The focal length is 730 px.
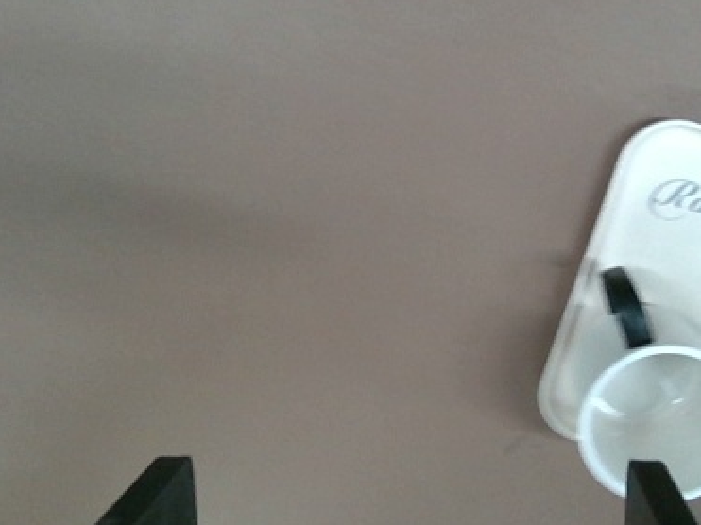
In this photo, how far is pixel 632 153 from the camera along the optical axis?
43.0cm

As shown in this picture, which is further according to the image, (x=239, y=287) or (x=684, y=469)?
(x=239, y=287)

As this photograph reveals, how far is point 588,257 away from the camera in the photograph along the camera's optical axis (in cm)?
45.3

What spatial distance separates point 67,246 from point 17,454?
0.16 meters

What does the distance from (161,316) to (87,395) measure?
0.08m

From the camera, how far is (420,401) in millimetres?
504

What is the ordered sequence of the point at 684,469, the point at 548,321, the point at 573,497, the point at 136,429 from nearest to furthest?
the point at 684,469 < the point at 548,321 < the point at 573,497 < the point at 136,429

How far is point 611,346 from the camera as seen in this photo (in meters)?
0.47

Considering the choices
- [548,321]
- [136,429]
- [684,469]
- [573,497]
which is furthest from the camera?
[136,429]

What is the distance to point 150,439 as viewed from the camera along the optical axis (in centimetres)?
54.6

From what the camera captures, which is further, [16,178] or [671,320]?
[16,178]

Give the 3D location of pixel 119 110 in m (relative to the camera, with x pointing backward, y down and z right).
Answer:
(-0.484, -0.097, -0.144)

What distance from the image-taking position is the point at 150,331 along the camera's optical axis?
20.57 inches

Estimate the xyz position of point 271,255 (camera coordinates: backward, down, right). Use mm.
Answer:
(-493, -5, -50)

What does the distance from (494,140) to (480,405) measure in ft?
0.59

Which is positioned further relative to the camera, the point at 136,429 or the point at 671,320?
the point at 136,429

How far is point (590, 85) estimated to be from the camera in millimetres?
429

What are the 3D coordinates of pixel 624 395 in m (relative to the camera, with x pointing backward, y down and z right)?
(-0.474, 0.089, 0.183)

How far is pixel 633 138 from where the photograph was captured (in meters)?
0.42

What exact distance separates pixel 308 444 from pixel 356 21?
28.8 centimetres

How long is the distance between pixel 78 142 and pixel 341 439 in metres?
0.26

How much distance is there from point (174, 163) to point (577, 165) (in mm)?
257

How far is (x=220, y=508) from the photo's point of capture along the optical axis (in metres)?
0.55
